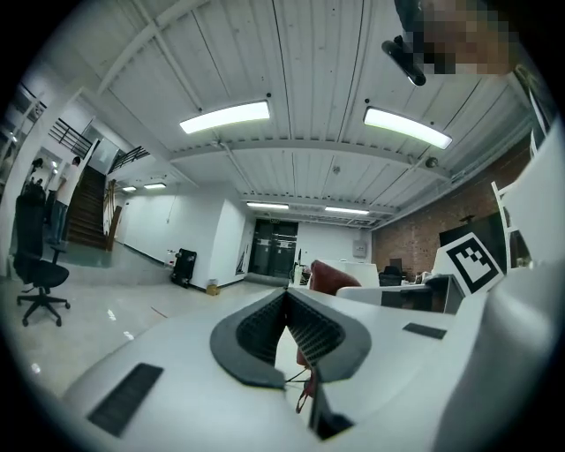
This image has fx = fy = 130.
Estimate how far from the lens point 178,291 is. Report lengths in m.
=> about 2.198m
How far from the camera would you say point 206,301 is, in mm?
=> about 2215mm
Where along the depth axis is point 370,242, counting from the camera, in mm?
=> about 4628mm
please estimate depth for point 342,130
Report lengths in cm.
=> about 156.3cm
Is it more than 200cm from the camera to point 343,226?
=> yes
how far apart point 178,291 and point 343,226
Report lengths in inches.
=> about 215.1in
